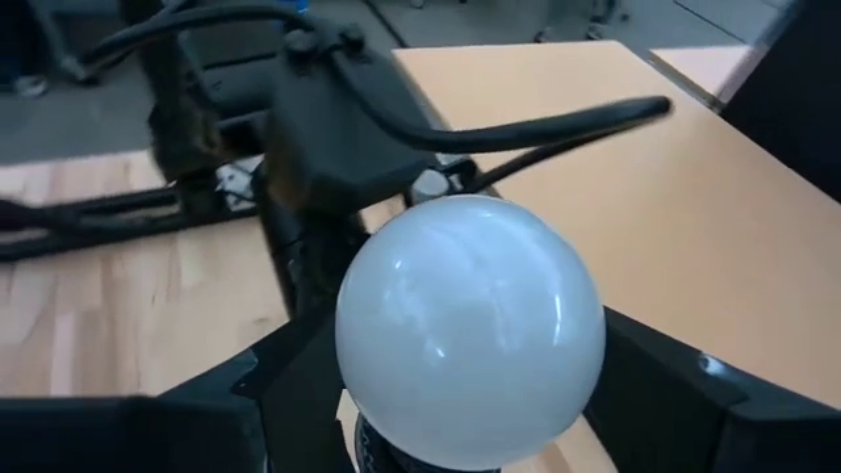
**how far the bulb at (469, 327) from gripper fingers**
Roughly 2.9 cm

